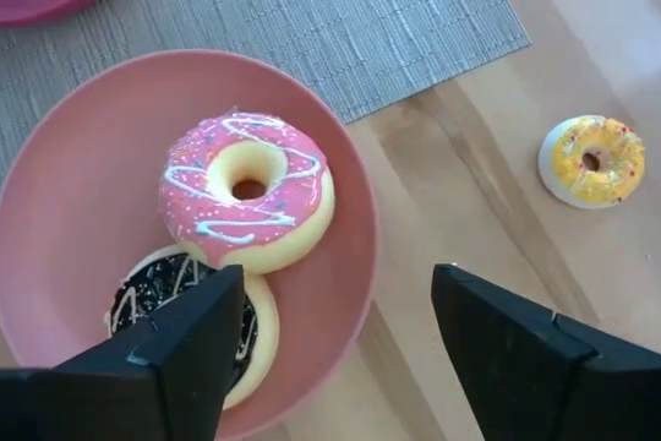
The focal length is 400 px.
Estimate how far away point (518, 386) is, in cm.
7.3
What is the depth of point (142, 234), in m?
0.224
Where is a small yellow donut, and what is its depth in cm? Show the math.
Pixel: (593, 152)
Edges: (591, 115), (591, 207)
Apparent span = 207 - 115 = 92 px
True span ≈ 4.7 cm
Depth = focal length · true span / apparent span = 400 · 4.7 / 92 = 20.4 cm
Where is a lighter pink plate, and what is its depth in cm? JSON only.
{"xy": [78, 226], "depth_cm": 22.3}
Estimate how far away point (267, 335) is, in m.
0.186
